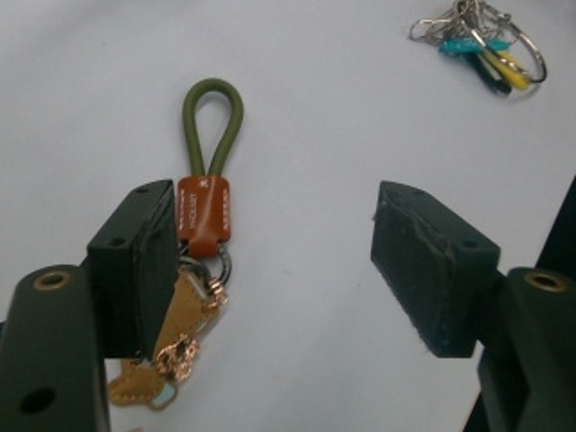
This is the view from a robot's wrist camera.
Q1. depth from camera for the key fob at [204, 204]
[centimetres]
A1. About 18.4 cm.

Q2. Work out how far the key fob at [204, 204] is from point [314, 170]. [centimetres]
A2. About 7.1 cm.

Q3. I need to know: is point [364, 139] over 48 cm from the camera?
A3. Nope.

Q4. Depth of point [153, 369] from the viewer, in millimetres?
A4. About 154 mm.

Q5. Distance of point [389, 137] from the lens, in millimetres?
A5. About 253 mm.

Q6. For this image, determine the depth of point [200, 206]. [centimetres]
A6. About 18.4 cm.

